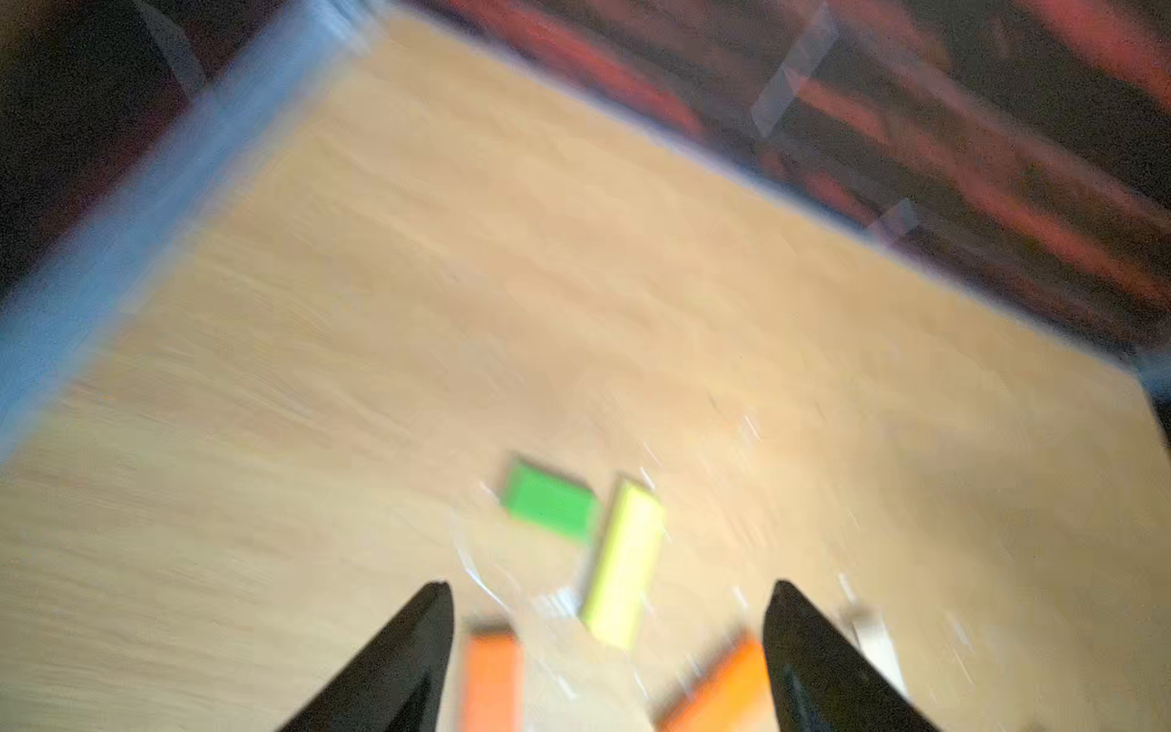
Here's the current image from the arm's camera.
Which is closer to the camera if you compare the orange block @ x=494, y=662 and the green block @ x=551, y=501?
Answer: The orange block
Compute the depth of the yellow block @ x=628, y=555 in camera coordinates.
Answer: 0.283 meters
